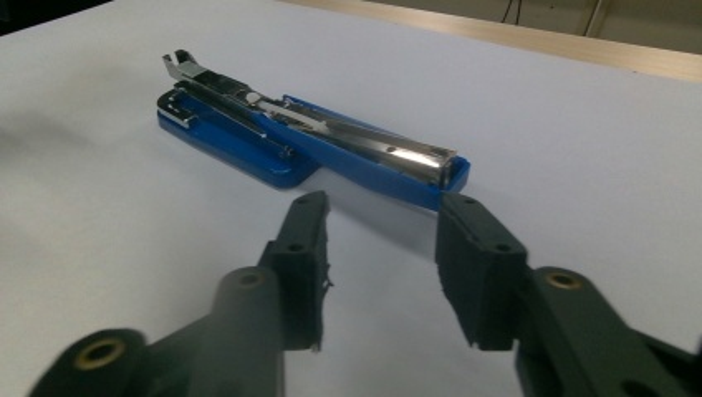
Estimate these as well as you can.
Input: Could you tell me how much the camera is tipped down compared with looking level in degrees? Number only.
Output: 45
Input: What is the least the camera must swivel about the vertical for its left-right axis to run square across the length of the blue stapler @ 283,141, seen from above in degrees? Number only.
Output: 48
